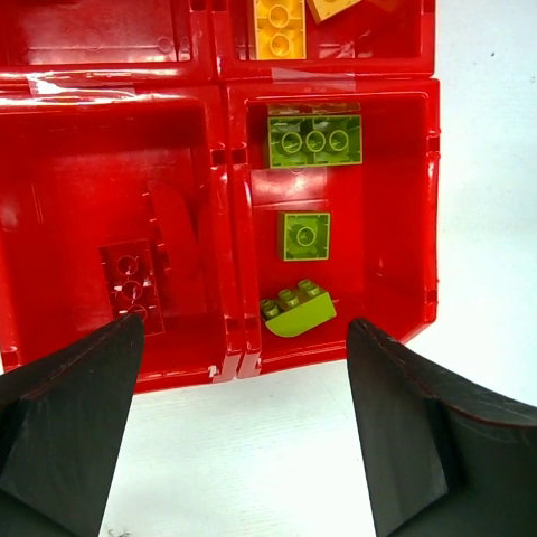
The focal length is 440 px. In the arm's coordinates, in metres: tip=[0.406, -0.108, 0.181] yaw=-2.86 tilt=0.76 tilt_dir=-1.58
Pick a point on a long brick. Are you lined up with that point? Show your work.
Long brick: pixel (314, 140)
Going straight down, the gripper lands at: (194, 270)
Offset right in the image ≈ 0.081 m
Offset up in the image ≈ 0.082 m
Image right, in the arm's axes = (cos(yaw), sin(yaw)) = (cos(-2.86), sin(-2.86)) = (-0.961, -0.278)
Image up, in the arm's axes = (-sin(yaw), cos(yaw)) = (0.278, -0.961)
Move = offset right × image right + offset up × image up = 0.081 × (-0.961, -0.278) + 0.082 × (0.278, -0.961) = (-0.055, -0.101) m
New position = tip + move = (0.406, -0.108) + (-0.055, -0.101) = (0.351, -0.209) m
Distance to move = √((-0.055)² + (-0.101)²) = 0.115 m
Lined up (within 0.02 m)? 0.115 ≥ 0.02, so no
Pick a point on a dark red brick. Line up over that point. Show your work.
Dark red brick: pixel (133, 285)
Going straight down, the gripper lands at: (194, 270)
Offset right in the image ≈ -0.038 m
Offset up in the image ≈ -0.012 m
Image right, in the arm's axes = (cos(yaw), sin(yaw)) = (cos(-2.86), sin(-2.86)) = (-0.961, -0.278)
Image up, in the arm's axes = (-sin(yaw), cos(yaw)) = (0.278, -0.961)
Move = offset right × image right + offset up × image up = -0.038 × (-0.961, -0.278) + (-0.012) × (0.278, -0.961) = (0.033, 0.022) m
New position = tip + move = (0.406, -0.108) + (0.033, 0.022) = (0.439, -0.086) m
Distance to move = √(0.033² + 0.022²) = 0.040 m
Lined up to begin with (within 0.02 m)? 0.040 ≥ 0.02, so no
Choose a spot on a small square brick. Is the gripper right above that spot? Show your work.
Small square brick: pixel (303, 235)
Going straight down, the gripper lands at: (194, 270)
Offset right in the image ≈ 0.076 m
Offset up in the image ≈ 0.020 m
Image right, in the arm's axes = (cos(yaw), sin(yaw)) = (cos(-2.86), sin(-2.86)) = (-0.961, -0.278)
Image up, in the arm's axes = (-sin(yaw), cos(yaw)) = (0.278, -0.961)
Move = offset right × image right + offset up × image up = 0.076 × (-0.961, -0.278) + 0.020 × (0.278, -0.961) = (-0.067, -0.040) m
New position = tip + move = (0.406, -0.108) + (-0.067, -0.040) = (0.339, -0.148) m
Distance to move = √((-0.067)² + (-0.040)²) = 0.078 m
Lined up (within 0.02 m)? 0.078 ≥ 0.02, so no
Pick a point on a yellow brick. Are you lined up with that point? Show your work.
Yellow brick: pixel (279, 25)
Going straight down, the gripper lands at: (194, 270)
Offset right in the image ≈ 0.053 m
Offset up in the image ≈ 0.147 m
Image right, in the arm's axes = (cos(yaw), sin(yaw)) = (cos(-2.86), sin(-2.86)) = (-0.961, -0.278)
Image up, in the arm's axes = (-sin(yaw), cos(yaw)) = (0.278, -0.961)
Move = offset right × image right + offset up × image up = 0.053 × (-0.961, -0.278) + 0.147 × (0.278, -0.961) = (-0.010, -0.156) m
New position = tip + move = (0.406, -0.108) + (-0.010, -0.156) = (0.396, -0.264) m
Distance to move = √((-0.010)² + (-0.156)²) = 0.156 m
Lined up (within 0.02 m)? 0.156 ≥ 0.02, so no
